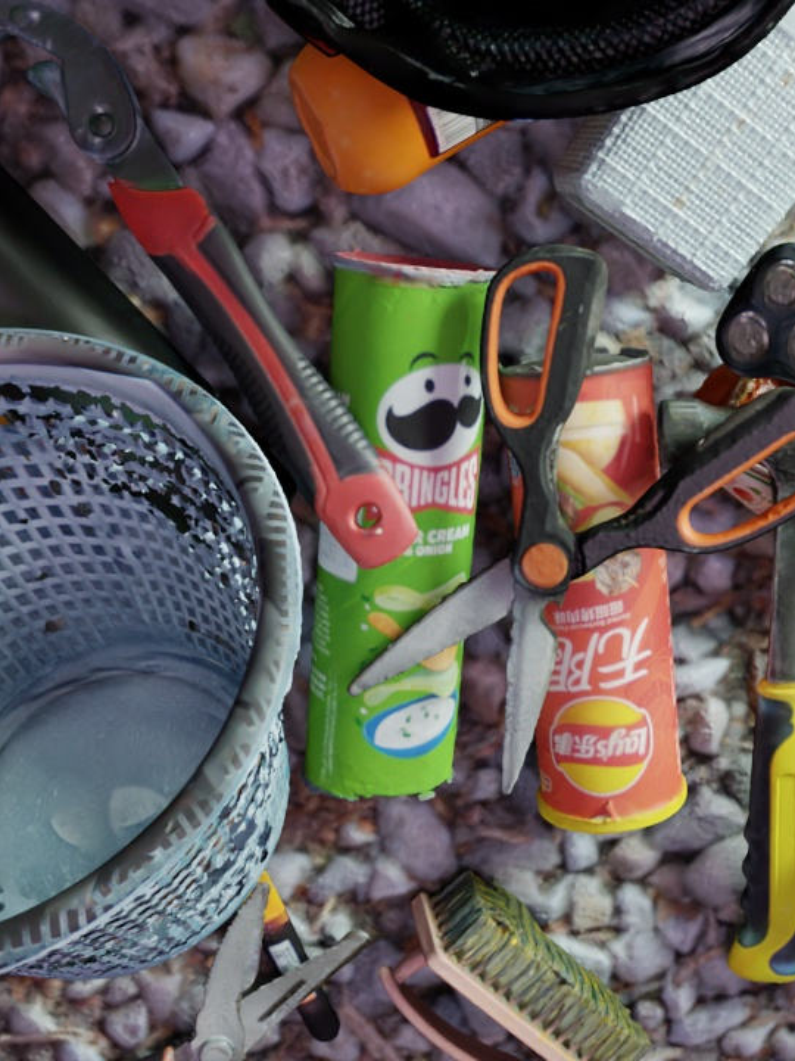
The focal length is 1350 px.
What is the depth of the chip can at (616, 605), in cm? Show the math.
Edge pixels: (594, 356), (631, 830)
True span parallel to the image plane: about 21.7 cm
Span in pixels = sqrt((631 - 594)^2 + (830 - 356)^2) = 475 px
Distance = focal length * true span / span in pixels = 1350 * 21.7 / 475 = 61.7 cm
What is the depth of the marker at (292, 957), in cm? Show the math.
Edge pixels: (260, 879), (336, 1038)
True span parallel to the image plane: about 8.6 cm
Span in pixels = sqrt((336 - 260)^2 + (1038 - 879)^2) = 176 px
Distance = focal length * true span / span in pixels = 1350 * 8.6 / 176 = 66.0 cm
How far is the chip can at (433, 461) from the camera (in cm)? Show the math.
Edge pixels: (416, 259), (381, 796)
True span parallel to the image plane: about 23.6 cm
Span in pixels = sqrt((416 - 381)^2 + (796 - 259)^2) = 538 px
Distance = focal length * true span / span in pixels = 1350 * 23.6 / 538 = 59.2 cm
